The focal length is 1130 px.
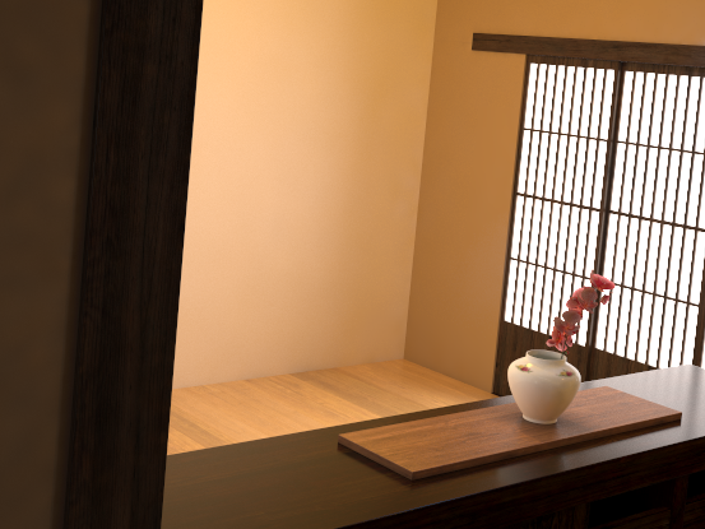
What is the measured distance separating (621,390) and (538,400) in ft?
1.95

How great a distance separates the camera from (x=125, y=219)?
1944mm

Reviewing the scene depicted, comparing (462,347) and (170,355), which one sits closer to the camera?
(170,355)

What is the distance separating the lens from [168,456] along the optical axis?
2548 millimetres

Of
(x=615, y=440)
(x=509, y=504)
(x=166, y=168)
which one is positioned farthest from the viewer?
(x=615, y=440)

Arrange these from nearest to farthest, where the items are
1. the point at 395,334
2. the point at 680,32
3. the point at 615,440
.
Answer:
the point at 615,440
the point at 680,32
the point at 395,334

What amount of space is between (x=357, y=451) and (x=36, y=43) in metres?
1.28

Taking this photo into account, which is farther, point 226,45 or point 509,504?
point 226,45

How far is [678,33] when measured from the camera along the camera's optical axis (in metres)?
5.58

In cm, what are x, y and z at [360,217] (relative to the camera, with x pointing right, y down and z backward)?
(5, -29, -690)

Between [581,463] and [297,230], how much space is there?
405 centimetres

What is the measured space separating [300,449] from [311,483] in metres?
0.21

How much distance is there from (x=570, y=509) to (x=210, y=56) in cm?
392

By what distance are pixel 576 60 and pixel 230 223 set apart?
83.7 inches

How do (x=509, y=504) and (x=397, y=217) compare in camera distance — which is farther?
(x=397, y=217)

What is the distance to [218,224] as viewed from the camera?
628cm

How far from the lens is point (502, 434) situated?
2831mm

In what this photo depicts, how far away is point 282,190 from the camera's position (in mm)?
6501

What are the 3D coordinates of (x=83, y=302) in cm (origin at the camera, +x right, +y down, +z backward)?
(-45, 6, -193)

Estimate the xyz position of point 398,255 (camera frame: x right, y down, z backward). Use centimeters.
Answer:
(29, -6, -716)

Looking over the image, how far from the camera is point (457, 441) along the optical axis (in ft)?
9.01

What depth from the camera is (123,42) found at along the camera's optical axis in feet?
6.14

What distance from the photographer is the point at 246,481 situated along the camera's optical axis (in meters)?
2.45
